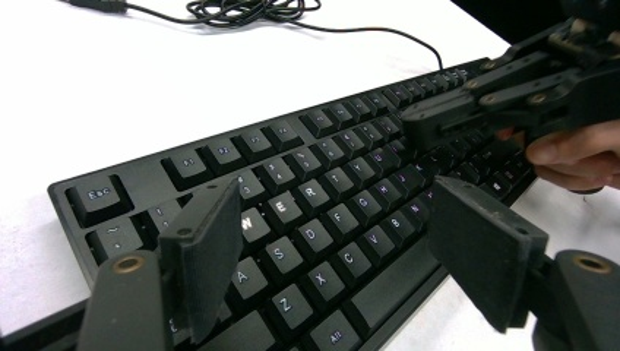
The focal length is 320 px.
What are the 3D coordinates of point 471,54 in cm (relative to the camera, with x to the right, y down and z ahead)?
(20.8, -15.6, 40.7)

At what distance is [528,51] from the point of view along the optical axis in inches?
8.10

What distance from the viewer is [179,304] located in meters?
0.066

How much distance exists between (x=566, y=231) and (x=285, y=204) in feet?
0.783

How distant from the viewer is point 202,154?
0.522ft

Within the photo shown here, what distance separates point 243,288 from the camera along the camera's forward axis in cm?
12.4

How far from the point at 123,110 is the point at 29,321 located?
113mm

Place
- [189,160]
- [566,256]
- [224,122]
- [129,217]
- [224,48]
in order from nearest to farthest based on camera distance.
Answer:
[566,256], [129,217], [189,160], [224,122], [224,48]

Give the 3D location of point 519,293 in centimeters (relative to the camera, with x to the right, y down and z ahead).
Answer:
(4.6, 2.6, 6.9)

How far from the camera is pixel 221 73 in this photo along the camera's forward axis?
22.9 cm

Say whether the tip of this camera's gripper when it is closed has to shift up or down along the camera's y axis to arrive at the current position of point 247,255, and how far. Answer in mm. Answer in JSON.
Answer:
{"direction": "down", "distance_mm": 27}

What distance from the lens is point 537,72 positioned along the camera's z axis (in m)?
0.194

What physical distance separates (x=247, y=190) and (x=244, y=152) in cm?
2.5

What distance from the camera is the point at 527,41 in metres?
0.209

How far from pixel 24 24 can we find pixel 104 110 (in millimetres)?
87

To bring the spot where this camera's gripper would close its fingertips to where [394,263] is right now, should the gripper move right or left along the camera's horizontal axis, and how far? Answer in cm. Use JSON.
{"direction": "right", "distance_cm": 3.2}

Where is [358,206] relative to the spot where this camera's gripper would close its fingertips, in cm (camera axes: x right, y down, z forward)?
(1.6, 0.9, 5.5)

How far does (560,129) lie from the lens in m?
0.160

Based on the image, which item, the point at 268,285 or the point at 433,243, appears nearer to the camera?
the point at 433,243

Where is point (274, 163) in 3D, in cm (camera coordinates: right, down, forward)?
(-1.9, -0.7, 16.5)

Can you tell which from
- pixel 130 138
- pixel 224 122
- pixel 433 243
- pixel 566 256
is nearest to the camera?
pixel 566 256

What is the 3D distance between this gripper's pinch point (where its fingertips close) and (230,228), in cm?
4.1

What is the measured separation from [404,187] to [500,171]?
98 mm

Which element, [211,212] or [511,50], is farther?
[511,50]

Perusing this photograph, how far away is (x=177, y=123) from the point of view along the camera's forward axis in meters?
0.189

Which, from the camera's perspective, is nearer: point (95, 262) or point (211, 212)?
point (211, 212)

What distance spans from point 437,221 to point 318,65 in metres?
0.215
